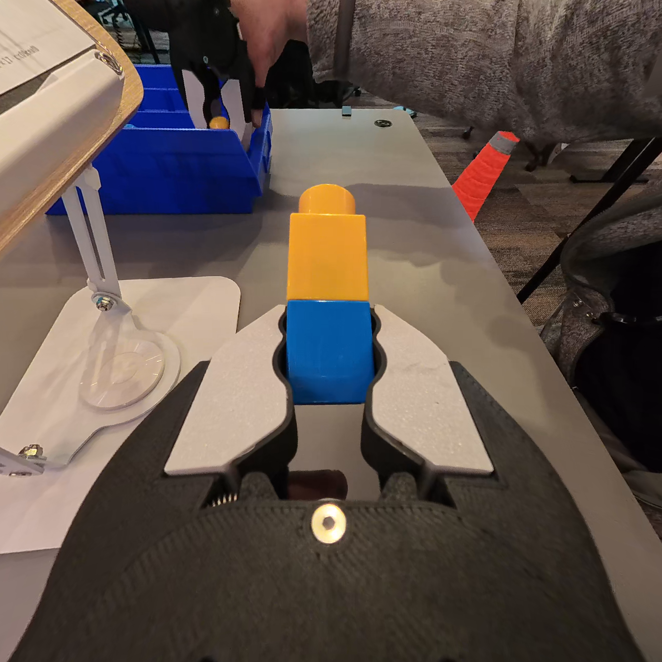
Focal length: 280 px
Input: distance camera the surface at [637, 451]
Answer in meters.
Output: Roughly 0.242 m.
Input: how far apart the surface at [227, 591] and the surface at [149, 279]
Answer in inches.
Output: Roughly 12.7 in.
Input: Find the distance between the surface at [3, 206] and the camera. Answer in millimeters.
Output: Roughly 98 mm.
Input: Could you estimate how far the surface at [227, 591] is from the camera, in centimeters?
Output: Roughly 4.1 cm.
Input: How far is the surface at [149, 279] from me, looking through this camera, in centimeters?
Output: Roughly 29.5 cm.
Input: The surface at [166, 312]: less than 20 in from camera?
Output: Yes.
